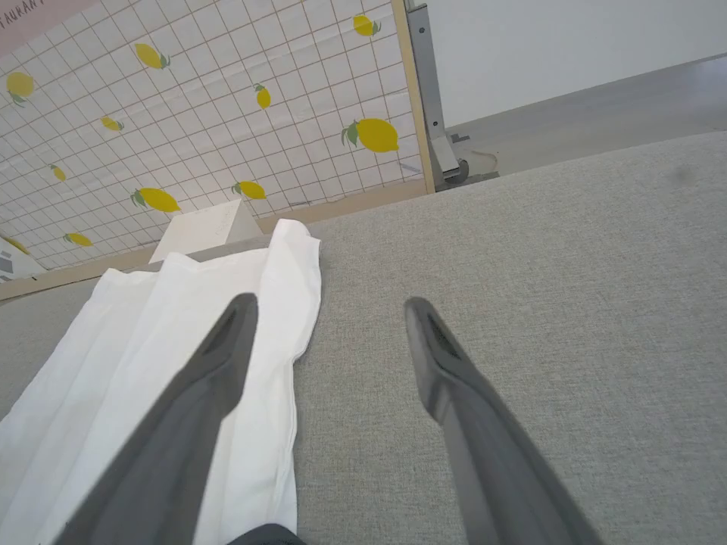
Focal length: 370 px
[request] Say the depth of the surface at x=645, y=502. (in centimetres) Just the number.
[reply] 17.9
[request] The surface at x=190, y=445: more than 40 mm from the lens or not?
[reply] yes
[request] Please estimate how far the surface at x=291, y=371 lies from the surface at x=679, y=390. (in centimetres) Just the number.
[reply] 21.9
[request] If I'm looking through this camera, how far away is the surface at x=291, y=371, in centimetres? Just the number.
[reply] 25.7
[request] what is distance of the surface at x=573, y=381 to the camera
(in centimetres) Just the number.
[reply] 22.1
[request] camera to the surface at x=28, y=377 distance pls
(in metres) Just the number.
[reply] 0.354
